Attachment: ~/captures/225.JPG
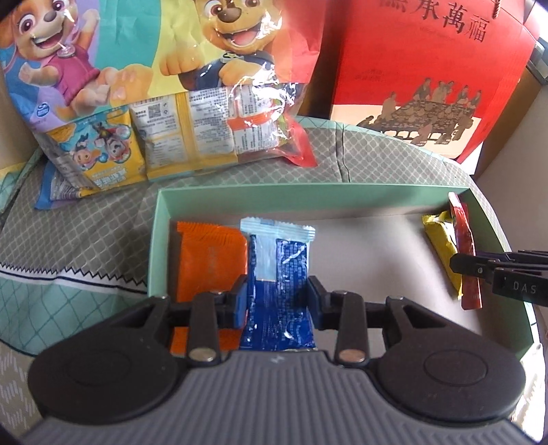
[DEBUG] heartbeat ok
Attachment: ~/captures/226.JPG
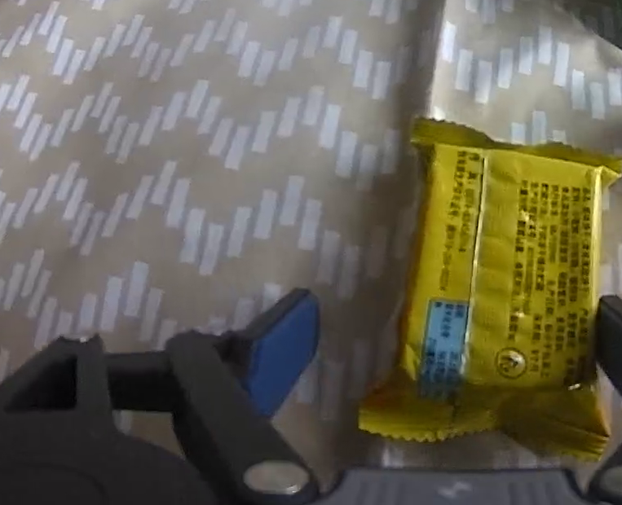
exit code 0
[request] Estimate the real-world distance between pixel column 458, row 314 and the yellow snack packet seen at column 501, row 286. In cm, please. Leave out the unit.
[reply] 1.3
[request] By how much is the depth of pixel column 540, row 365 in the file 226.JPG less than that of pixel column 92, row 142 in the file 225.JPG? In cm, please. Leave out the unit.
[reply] 6.7
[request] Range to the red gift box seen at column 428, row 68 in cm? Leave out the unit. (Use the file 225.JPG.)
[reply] 27.5
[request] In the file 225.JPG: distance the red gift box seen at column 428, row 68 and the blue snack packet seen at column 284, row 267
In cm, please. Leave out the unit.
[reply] 35.5
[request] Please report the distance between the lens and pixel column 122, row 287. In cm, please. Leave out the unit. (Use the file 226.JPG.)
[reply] 17.6
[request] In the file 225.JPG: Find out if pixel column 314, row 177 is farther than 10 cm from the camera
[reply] yes
